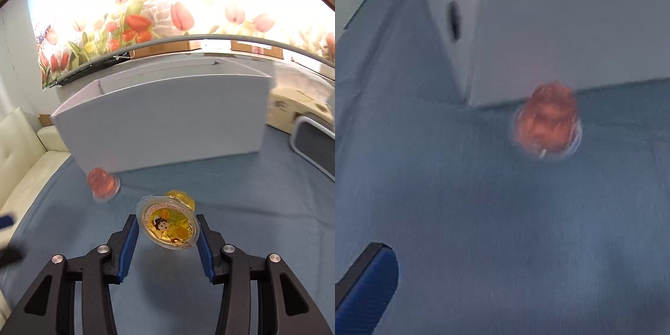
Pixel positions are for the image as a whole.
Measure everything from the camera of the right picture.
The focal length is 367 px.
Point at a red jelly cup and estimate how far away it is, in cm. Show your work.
Pixel: (548, 121)
Opposite edges: (539, 86), (550, 156)
Apparent span = sqrt((550 - 539)^2 + (156 - 86)^2) = 71 px
Physical span ≈ 4.5 cm
Distance = focal length * physical span / apparent span = 367 * 4.5 / 71 = 23.3 cm
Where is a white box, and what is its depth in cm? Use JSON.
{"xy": [606, 13], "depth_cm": 21.6}
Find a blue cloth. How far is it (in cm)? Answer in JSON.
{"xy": [498, 292], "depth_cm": 16.5}
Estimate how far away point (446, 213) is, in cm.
18.4
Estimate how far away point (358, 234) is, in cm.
16.2
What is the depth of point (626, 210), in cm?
21.4
